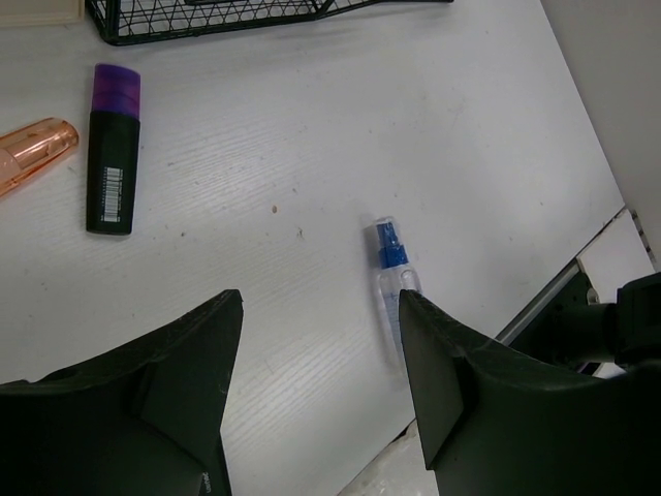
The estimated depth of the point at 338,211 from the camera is 0.336 m.
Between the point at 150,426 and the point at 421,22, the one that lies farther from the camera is the point at 421,22.
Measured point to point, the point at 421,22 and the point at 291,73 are 0.199 m apart.
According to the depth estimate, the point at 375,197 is 0.360 m from the camera.
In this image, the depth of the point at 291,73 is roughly 0.337 m.
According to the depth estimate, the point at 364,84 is 0.378 m from the camera.
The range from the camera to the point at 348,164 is 0.351 m.
